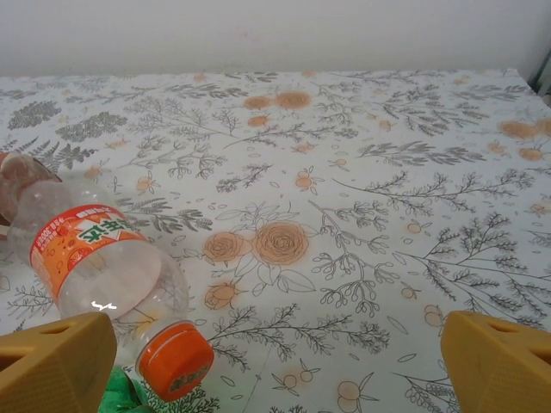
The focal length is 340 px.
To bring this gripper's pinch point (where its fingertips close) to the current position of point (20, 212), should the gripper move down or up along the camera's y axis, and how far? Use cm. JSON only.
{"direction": "up", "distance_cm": 3.0}

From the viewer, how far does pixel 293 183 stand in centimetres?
28.5

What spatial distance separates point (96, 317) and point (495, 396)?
9.6 centimetres

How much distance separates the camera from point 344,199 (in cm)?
26.9

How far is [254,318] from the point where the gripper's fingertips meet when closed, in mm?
116

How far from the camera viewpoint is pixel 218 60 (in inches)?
19.14

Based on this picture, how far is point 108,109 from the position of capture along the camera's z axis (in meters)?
0.393

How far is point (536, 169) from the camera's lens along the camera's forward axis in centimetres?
28.0

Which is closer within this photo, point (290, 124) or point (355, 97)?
point (290, 124)

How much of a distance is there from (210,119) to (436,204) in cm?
23.9

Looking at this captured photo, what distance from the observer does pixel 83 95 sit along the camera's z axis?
0.423 meters

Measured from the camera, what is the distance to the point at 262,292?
216 millimetres

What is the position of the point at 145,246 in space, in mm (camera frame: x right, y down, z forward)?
(-72, 23, 187)

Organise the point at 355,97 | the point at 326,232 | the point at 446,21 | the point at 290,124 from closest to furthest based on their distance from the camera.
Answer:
the point at 326,232 < the point at 290,124 < the point at 355,97 < the point at 446,21

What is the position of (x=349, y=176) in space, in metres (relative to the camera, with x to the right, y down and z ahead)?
(0.062, -0.024, 0.287)

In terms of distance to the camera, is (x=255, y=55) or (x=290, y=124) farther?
(x=255, y=55)

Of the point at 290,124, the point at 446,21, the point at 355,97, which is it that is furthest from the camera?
the point at 446,21

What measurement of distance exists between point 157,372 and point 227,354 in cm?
5.4

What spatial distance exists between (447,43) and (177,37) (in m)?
0.363

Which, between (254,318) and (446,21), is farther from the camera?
(446,21)

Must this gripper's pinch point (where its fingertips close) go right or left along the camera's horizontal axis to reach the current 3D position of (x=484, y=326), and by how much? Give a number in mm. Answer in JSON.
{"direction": "right", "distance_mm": 49}

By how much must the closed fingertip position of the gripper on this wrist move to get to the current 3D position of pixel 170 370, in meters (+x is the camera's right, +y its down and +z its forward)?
(-0.045, 0.036, 0.049)

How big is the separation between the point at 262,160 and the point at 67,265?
0.600ft

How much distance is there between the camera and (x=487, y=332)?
7.7cm

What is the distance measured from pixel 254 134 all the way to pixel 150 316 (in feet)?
0.705

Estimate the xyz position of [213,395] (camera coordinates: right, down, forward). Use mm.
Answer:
(-33, 99, 175)

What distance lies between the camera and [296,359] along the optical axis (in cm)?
18.6
